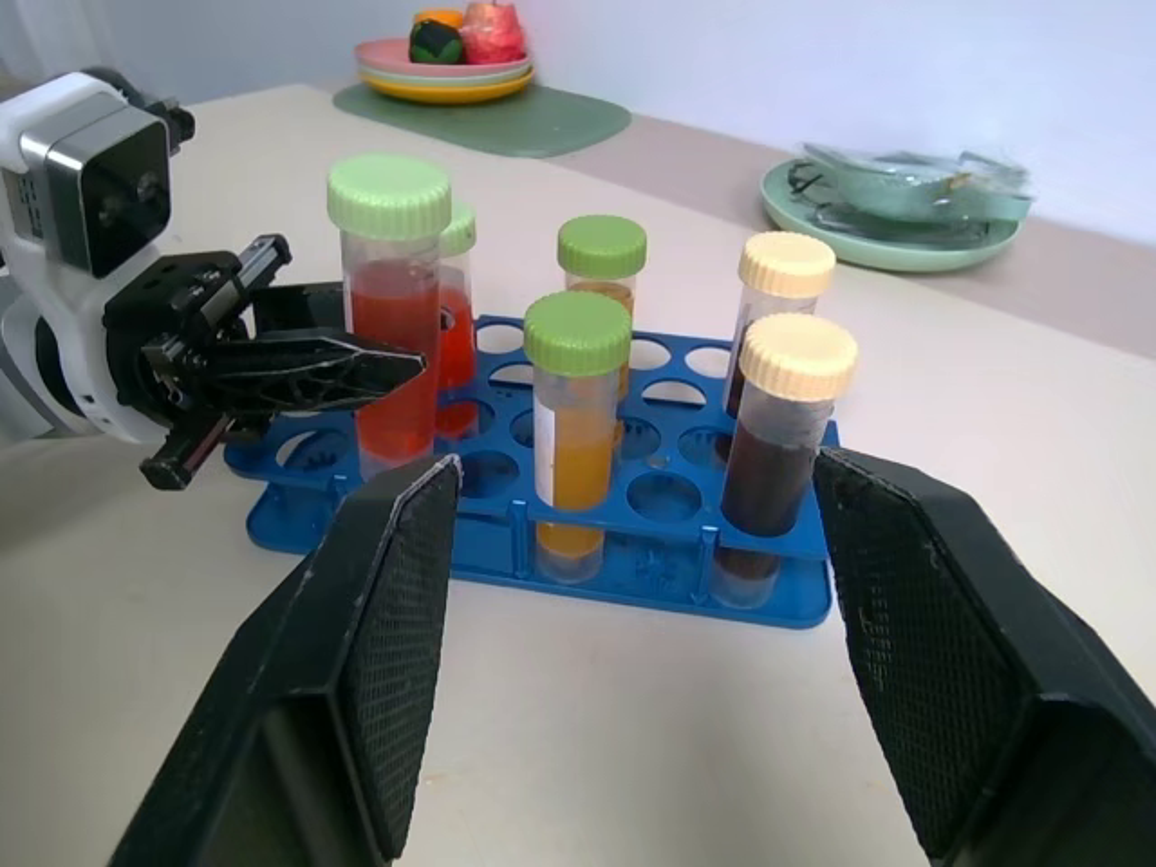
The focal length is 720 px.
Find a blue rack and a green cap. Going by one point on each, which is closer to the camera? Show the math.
Blue rack: pixel (660, 515), depth: about 27.2 cm
Green cap: pixel (387, 197), depth: about 22.1 cm
Depths: 22.1 < 27.2
Closer to the camera: green cap
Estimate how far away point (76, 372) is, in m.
0.217
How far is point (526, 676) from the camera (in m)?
0.251
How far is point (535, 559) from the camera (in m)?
0.279
